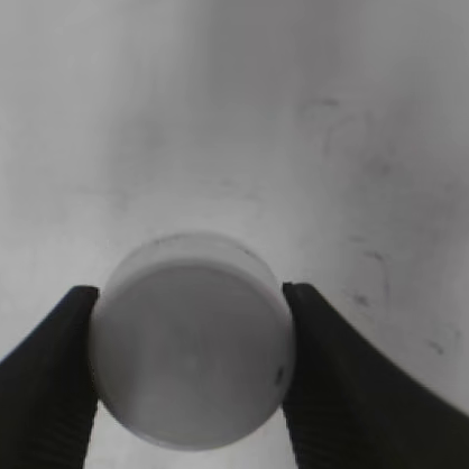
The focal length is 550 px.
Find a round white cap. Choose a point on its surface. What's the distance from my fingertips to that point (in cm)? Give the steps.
Where the fingertips would meet: pixel (192, 326), depth ≈ 12.1 cm
Round white cap: pixel (192, 355), depth ≈ 10.3 cm
Ahead = object depth - fingertip depth = 10.3 - 12.1 = -1.8 cm
Right of the fingertips ≈ 0.0 cm
Down from the fingertips ≈ 0.1 cm
Straight-line distance = √(ahead² + right² + down²) = √((-1.8)² + 0.0² + 0.1²) = 1.8 cm
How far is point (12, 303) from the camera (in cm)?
18.3
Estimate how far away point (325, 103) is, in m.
0.168
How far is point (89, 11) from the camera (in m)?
0.166
